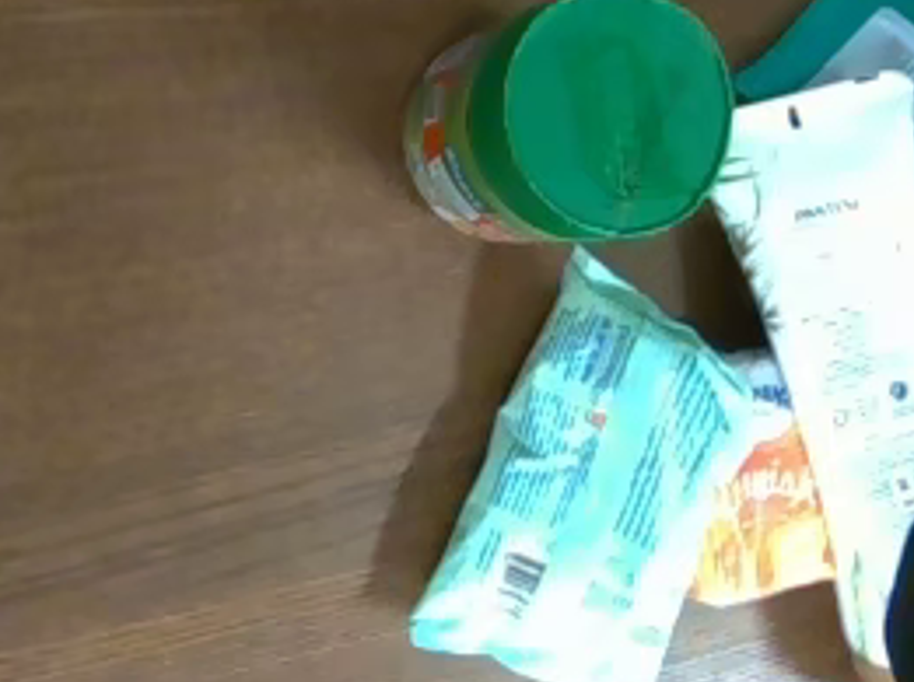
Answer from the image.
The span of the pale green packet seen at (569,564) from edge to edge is 67 mm.
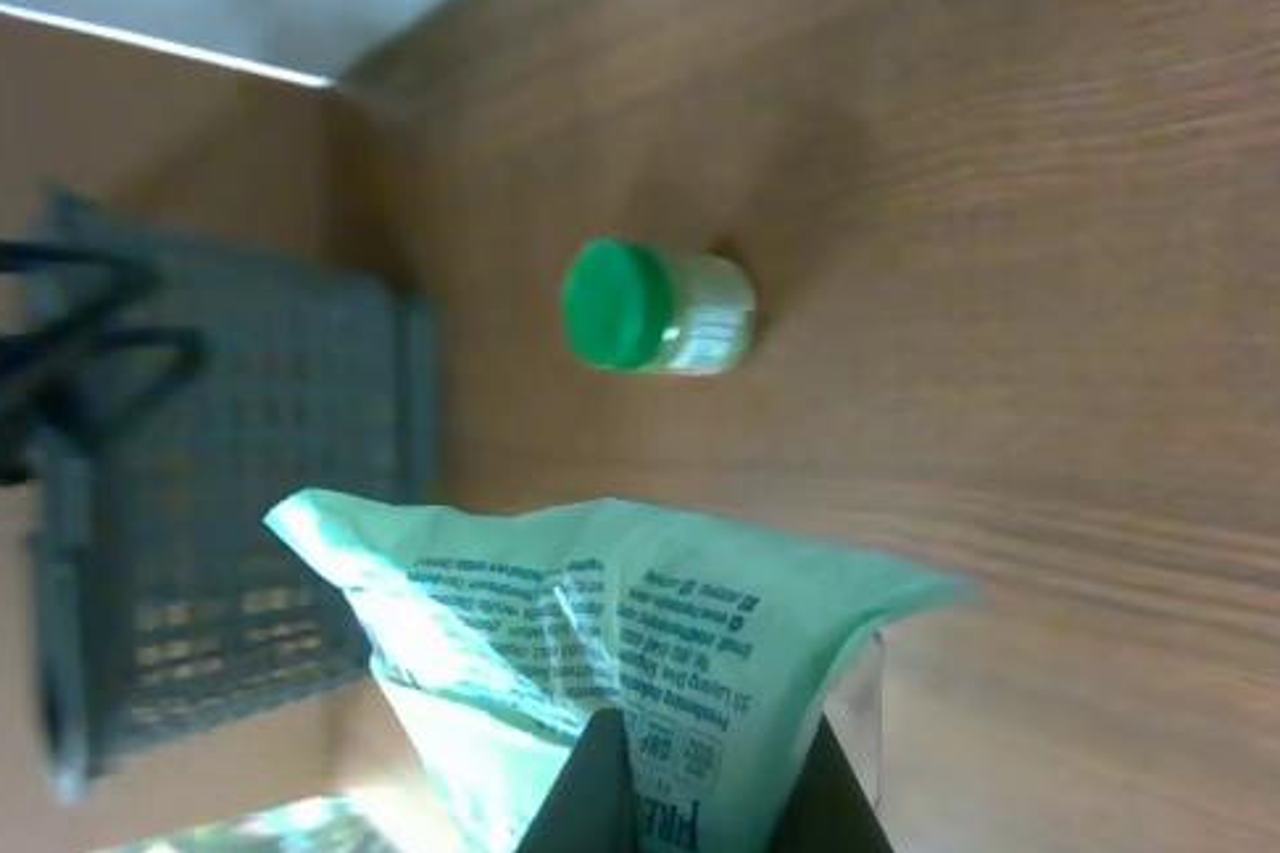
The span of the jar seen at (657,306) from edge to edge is 61 mm.
